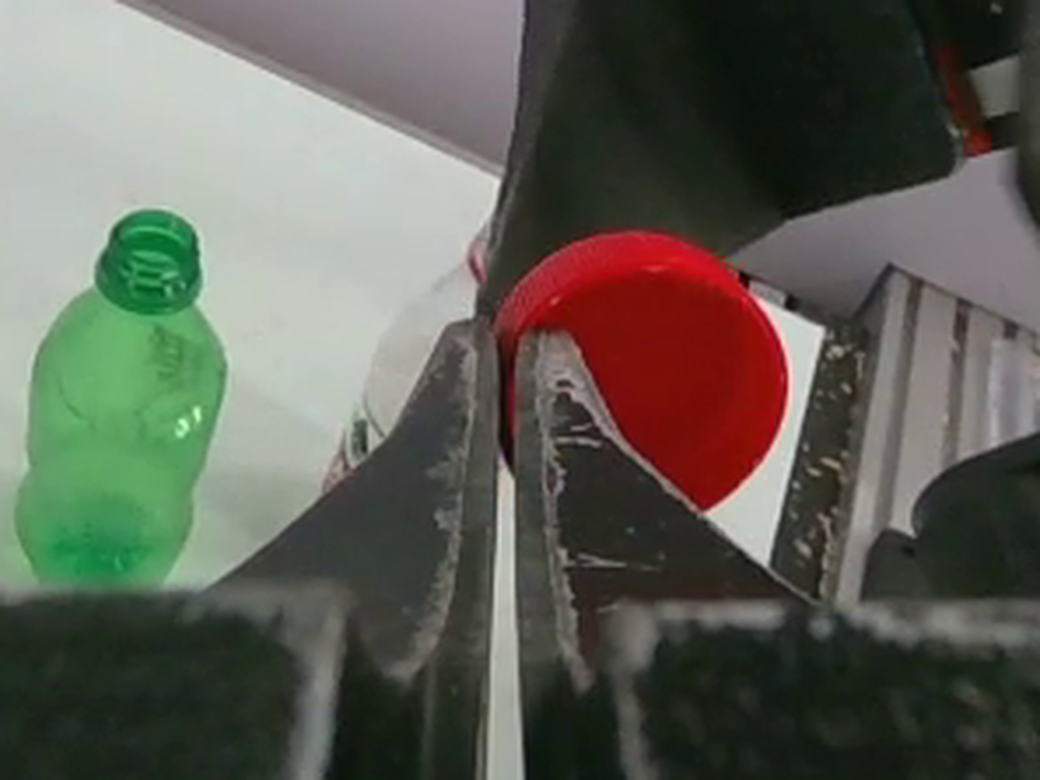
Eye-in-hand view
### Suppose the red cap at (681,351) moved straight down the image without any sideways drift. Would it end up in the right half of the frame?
Yes.

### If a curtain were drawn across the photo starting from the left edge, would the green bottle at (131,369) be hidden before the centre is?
Yes.

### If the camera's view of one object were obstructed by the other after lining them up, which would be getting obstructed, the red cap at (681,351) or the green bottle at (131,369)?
The green bottle.

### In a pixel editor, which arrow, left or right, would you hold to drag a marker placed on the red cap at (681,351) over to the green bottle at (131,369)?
Left.

